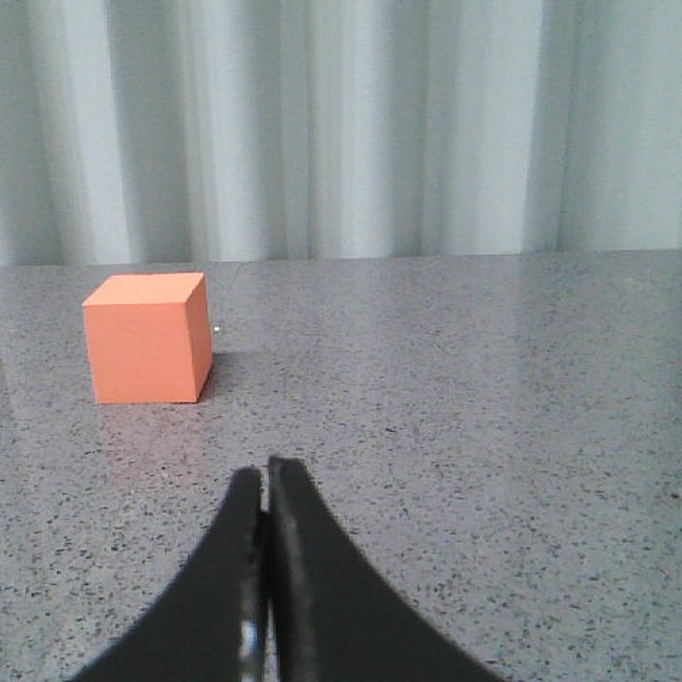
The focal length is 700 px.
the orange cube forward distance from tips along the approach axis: 269 millimetres.
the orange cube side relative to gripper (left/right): Left.
